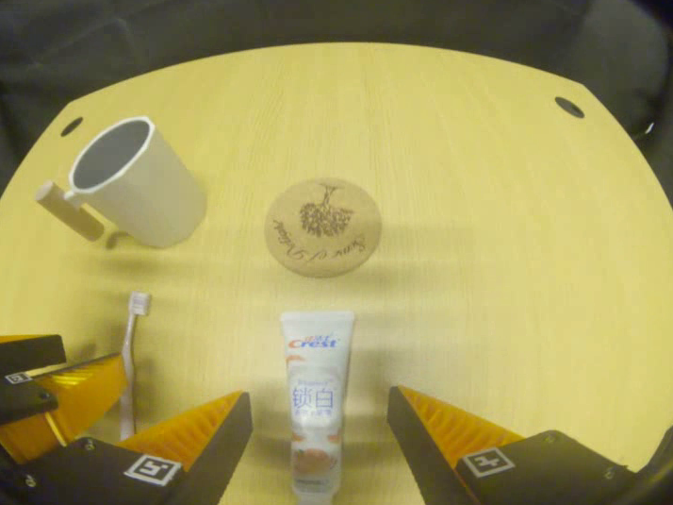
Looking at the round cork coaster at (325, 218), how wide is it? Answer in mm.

Just about 90 millimetres.

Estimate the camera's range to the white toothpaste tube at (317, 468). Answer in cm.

It's about 14.1 centimetres away.

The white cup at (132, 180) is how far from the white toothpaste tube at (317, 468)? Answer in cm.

It comes to 22.9 centimetres.

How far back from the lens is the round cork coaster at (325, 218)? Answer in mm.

Its depth is about 234 millimetres.

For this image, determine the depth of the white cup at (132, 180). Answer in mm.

Approximately 158 millimetres.

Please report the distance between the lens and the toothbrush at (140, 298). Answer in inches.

Depth: 8.5 inches.

